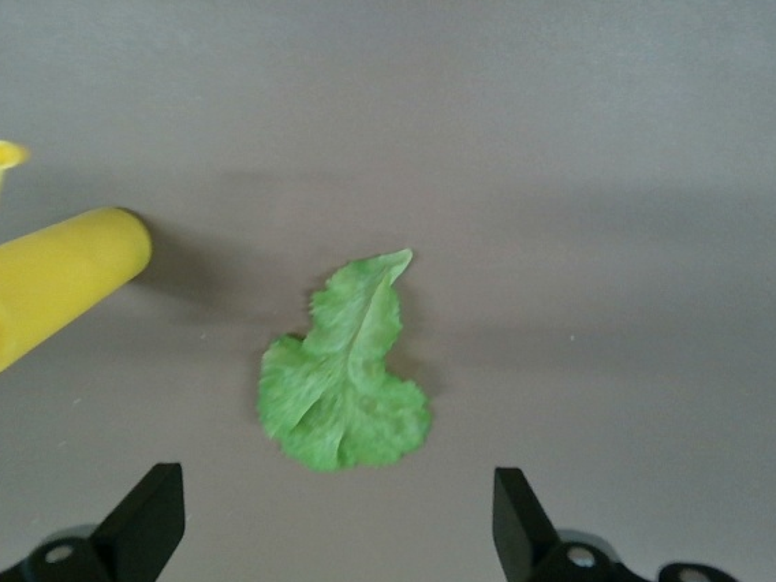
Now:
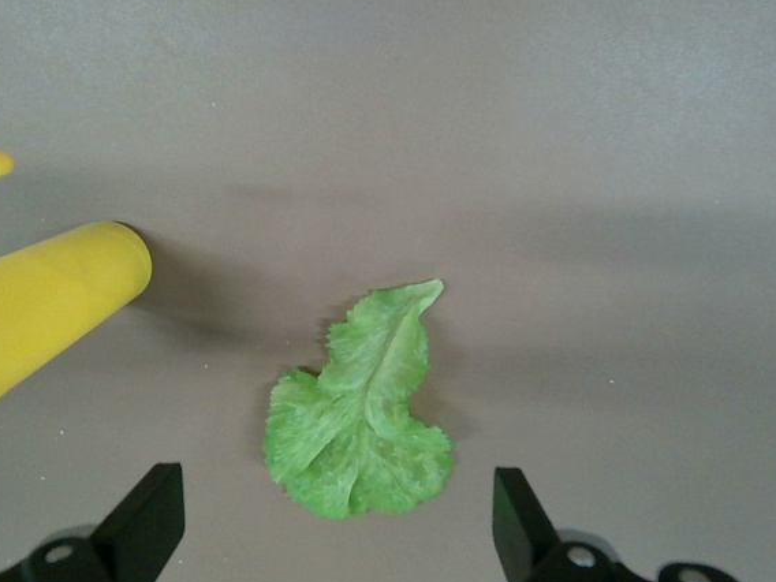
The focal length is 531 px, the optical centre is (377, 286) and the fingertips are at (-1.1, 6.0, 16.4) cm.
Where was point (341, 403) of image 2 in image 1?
[326, 365]
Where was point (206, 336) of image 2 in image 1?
[202, 308]
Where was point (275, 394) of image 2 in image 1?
[266, 358]
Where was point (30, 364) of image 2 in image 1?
[47, 327]
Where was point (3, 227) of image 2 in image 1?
[14, 215]
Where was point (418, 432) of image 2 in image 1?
[395, 387]
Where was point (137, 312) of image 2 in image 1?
[137, 288]
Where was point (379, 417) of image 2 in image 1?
[359, 375]
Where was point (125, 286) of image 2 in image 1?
[127, 263]
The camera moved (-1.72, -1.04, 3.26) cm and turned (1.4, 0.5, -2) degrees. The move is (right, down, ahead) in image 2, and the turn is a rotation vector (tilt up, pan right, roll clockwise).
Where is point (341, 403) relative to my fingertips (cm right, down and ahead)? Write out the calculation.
Same point in image 1: (326, 365)
Lens distortion: small
With the camera's turn undone = (326, 365) rotated by (-1.4, -0.5, 2) degrees = (318, 376)
Shift in y = 376 - 403 = -27 px
Pixels from centre = 376 - 286 = 90 px
Depth = (focal length * move down - pixels from centre * move ahead) / shift = (531 * (-1.04) - 90 * 3.26) / (-27) = (-552.24 - 293.4) / (-27) = -845.64 / (-27) = 31.3 cm
Right of the camera = (x - centre x) * depth / focal length = (341 - 377) * 31.3 / 531 = -2.1 cm
Down from the camera = (y - centre y) * depth / focal length = (403 - 286) * 31.3 / 531 = 6.9 cm
Offset = (right, down, depth) - fingertips = (-2.1, 6.9, 31.3) - (-1.1, 6.0, 16.4) = (-1.0, 0.9, 14.9) cm
If I closed now, would that point be between the fingertips? no
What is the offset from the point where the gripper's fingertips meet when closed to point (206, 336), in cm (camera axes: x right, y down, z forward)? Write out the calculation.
Same point in image 1: (202, 308)
Lens distortion: small
With the camera's turn undone = (202, 308) rotated by (-1.4, -0.5, 2) degrees = (196, 315)
Shift in y = 315 - 336 = -21 px
Pixels from centre = 315 - 286 = 29 px
Depth = (focal length * move down - pixels from centre * move ahead) / shift = (531 * (-1.04) - 29 * 3.26) / (-21) = (-552.24 - 94.54) / (-21) = -646.78 / (-21) = 30.8 cm
Right of the camera = (x - centre x) * depth / focal length = (206 - 377) * 30.8 / 531 = -9.9 cm
Down from the camera = (y - centre y) * depth / focal length = (336 - 286) * 30.8 / 531 = 2.9 cm
Offset = (right, down, depth) - fingertips = (-9.9, 2.9, 30.8) - (-1.1, 6.0, 16.4) = (-8.8, -3.1, 14.4) cm
If I closed now, would that point be between the fingertips? no
